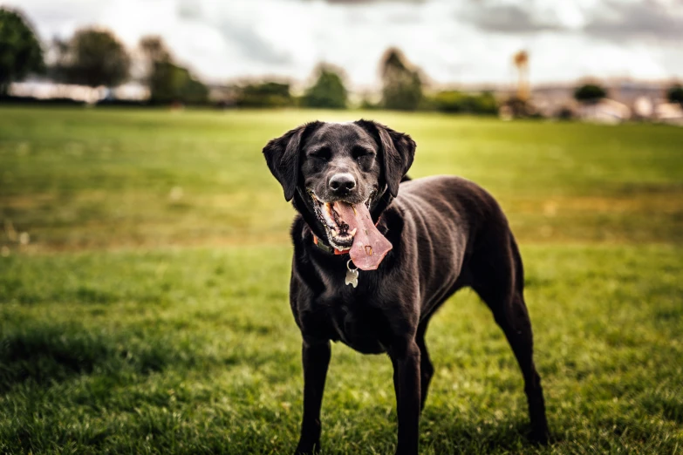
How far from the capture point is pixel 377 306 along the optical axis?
3197mm

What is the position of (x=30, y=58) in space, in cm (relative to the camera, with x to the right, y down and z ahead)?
(-356, -193, 689)

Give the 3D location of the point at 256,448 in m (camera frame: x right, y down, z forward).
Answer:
(-0.53, 1.39, 3.79)

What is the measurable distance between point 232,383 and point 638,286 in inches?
206

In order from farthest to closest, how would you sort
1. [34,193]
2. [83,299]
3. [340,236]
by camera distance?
[34,193] → [83,299] → [340,236]

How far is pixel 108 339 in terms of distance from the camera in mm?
5254

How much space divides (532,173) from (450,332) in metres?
17.1

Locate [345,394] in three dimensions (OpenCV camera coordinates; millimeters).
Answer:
(33, 1268, 4570)

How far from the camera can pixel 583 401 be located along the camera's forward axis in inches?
174

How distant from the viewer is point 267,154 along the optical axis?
357 cm

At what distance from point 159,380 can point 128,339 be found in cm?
81

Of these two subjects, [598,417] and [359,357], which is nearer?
[598,417]

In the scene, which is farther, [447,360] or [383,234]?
[447,360]

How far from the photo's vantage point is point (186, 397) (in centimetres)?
449

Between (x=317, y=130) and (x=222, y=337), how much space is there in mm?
2815

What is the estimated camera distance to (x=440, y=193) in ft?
13.6

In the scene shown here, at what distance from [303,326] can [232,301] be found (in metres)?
3.62

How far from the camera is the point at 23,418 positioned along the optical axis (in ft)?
13.1

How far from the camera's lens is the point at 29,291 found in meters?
6.78

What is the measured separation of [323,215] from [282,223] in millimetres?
10032

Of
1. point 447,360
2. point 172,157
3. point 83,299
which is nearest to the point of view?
point 447,360

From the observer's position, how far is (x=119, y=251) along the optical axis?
31.2 ft

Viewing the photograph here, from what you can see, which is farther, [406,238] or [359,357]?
[359,357]
